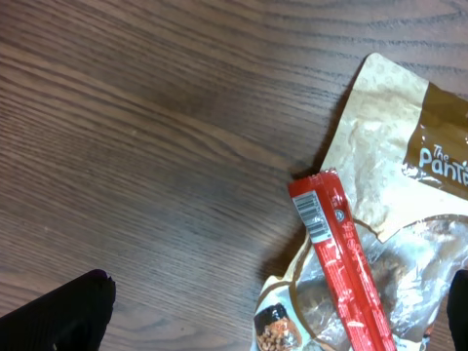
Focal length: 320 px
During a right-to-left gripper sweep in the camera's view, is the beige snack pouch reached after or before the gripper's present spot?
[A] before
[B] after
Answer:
[A]
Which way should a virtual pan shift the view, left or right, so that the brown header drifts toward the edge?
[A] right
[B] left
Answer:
[B]
